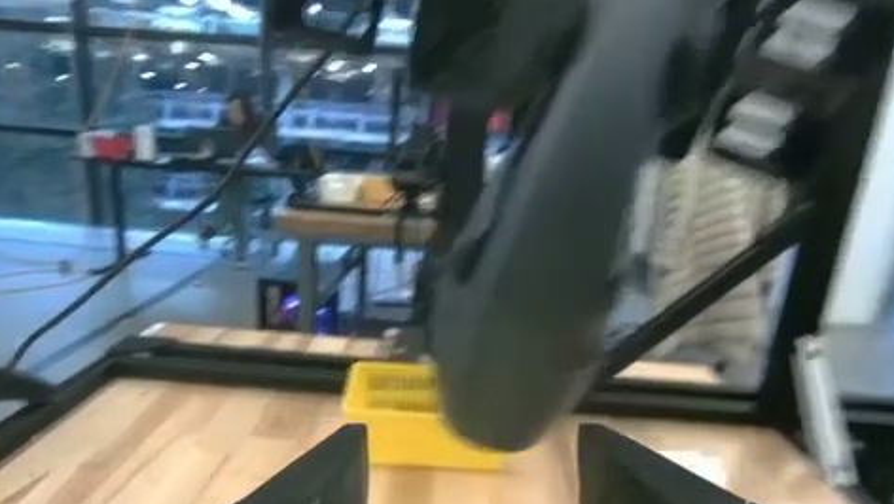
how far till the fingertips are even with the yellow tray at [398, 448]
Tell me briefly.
Looks like 36.9cm.
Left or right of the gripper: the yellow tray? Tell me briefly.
Going by the photo, left.
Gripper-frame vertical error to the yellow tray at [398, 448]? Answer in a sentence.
You'd move 20.9cm down.
